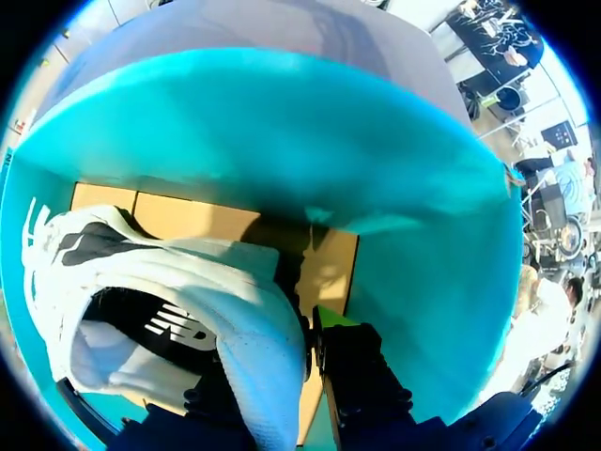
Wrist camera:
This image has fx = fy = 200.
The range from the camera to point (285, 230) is 160mm.
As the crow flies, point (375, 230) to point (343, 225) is 24mm.
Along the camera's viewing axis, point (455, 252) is 62mm out.
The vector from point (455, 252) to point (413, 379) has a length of 62mm.
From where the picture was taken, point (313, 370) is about 153mm away.
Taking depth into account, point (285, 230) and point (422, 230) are 103mm apart.
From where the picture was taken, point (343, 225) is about 143mm away.
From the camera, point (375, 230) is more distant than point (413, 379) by 73mm.
